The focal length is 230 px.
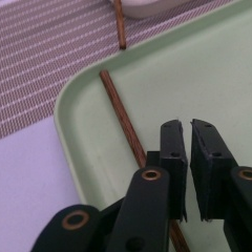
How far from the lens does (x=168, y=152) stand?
0.077 metres

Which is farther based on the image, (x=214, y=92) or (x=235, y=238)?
(x=214, y=92)

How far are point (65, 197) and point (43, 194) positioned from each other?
0.013m

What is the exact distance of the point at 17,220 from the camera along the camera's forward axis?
133mm

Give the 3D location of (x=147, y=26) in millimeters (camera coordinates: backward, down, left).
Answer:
(-187, -82, -18)

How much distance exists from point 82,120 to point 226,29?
0.415ft

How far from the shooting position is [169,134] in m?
0.089

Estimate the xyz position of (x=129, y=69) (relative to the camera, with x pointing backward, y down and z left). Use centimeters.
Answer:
(-16.5, -4.0, -0.3)

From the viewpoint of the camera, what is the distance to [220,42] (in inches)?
6.31

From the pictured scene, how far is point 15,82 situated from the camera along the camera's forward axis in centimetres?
18.6

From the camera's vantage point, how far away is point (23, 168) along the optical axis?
0.147 meters

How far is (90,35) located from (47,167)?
0.114 metres

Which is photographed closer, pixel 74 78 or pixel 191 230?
pixel 191 230

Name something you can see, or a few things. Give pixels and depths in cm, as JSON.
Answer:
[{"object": "brown chopstick", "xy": [120, 110], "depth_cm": 14.5}]

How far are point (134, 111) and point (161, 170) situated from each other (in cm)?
8.0

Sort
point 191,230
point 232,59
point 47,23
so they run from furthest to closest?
point 47,23 → point 232,59 → point 191,230

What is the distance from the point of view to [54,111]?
14.4cm

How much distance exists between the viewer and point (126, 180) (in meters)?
0.127
